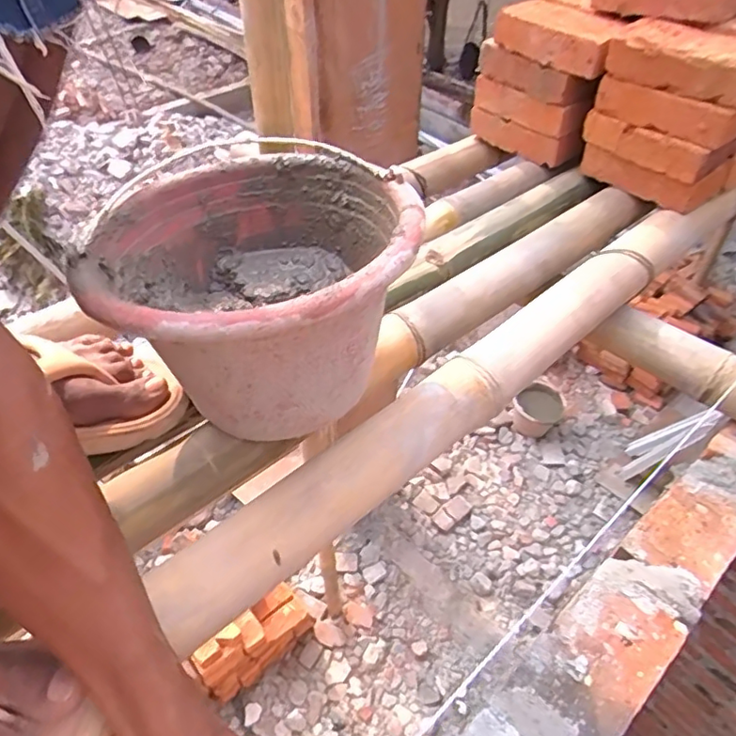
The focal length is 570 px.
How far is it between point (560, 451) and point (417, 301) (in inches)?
96.17

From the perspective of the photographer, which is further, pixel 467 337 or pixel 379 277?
pixel 467 337

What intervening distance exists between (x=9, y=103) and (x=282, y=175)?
0.227 m

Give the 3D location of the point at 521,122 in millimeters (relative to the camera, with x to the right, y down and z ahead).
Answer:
(213, -341, 796)

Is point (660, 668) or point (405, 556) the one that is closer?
point (660, 668)

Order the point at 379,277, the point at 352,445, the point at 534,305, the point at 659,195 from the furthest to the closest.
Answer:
the point at 659,195 > the point at 534,305 > the point at 352,445 > the point at 379,277

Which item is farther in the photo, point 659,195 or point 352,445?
point 659,195

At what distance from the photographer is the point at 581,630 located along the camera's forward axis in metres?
0.468

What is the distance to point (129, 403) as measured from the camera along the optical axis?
1.499ft

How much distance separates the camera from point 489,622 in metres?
2.291

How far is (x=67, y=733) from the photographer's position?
0.302 metres

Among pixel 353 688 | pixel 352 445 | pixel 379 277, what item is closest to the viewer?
pixel 379 277

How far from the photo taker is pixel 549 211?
0.752 meters

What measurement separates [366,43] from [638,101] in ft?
2.299

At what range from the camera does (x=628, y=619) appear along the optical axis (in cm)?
47.4

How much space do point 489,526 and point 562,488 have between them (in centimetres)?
42.2

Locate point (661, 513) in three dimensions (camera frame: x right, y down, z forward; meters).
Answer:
(0.276, 0.137, 0.543)

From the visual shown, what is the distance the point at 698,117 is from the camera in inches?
24.22

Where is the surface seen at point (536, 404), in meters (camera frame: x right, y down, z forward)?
(0.818, 0.178, 2.794)

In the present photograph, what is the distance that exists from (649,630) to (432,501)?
2197 mm

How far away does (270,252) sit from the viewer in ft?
1.724

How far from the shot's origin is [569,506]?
2.636 meters

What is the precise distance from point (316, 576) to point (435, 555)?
1.718 feet
